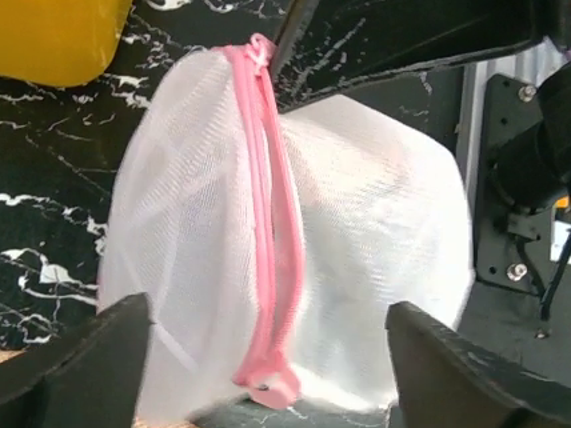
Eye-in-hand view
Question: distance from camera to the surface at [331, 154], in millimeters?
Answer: About 187 mm.

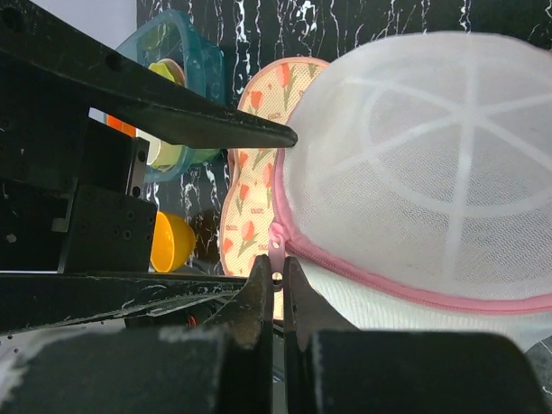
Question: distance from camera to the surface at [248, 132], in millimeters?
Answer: About 157 mm.

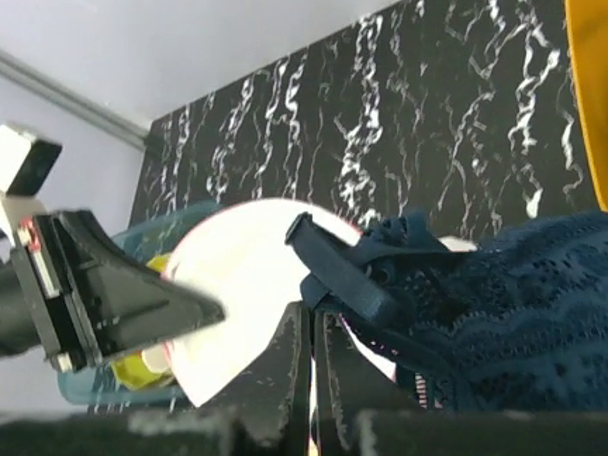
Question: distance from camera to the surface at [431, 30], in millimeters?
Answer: About 688 mm.

